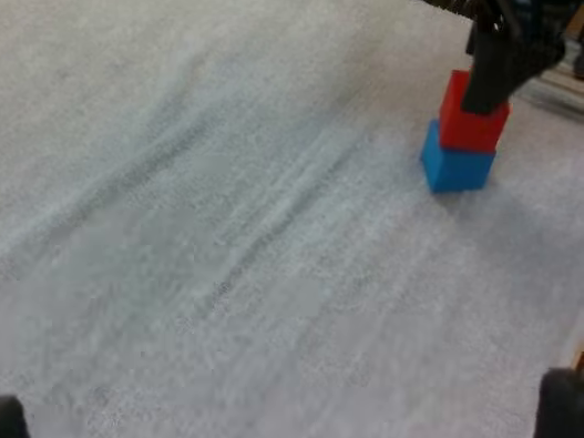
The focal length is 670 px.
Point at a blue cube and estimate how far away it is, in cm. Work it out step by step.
Location: (454, 171)
Edges: (423, 149), (484, 184)
Apparent span = √((484 − 423)² + (184 − 149)²) = 70 px
Real span ≈ 5.1 cm
Distance = focal length × real span / apparent span = 670 × 5.1 / 70 = 48.8 cm
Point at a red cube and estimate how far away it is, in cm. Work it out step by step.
Location: (467, 132)
Edges: (442, 105), (503, 125)
Apparent span = √((503 − 442)² + (125 − 105)²) = 64 px
Real span ≈ 4.2 cm
Distance = focal length × real span / apparent span = 670 × 4.2 / 64 = 44.0 cm
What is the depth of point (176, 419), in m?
0.390
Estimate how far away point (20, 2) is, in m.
0.632
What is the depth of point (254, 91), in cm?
56.2
